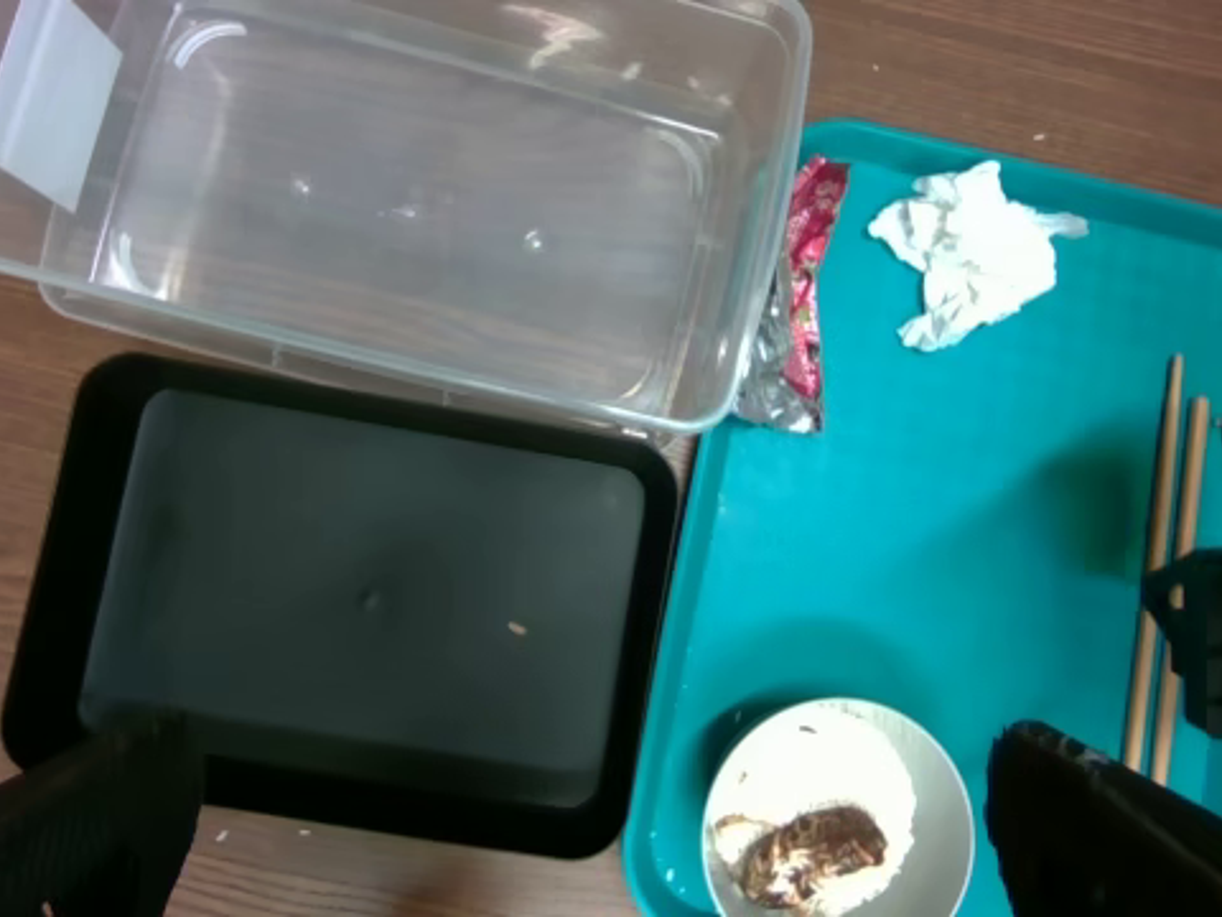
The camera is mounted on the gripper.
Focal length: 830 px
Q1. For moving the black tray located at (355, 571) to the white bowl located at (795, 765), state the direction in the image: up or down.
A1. down

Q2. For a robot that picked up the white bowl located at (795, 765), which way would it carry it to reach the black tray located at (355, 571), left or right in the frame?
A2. left

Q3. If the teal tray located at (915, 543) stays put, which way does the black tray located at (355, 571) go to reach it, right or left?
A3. right

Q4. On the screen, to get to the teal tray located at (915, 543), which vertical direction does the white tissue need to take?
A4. down

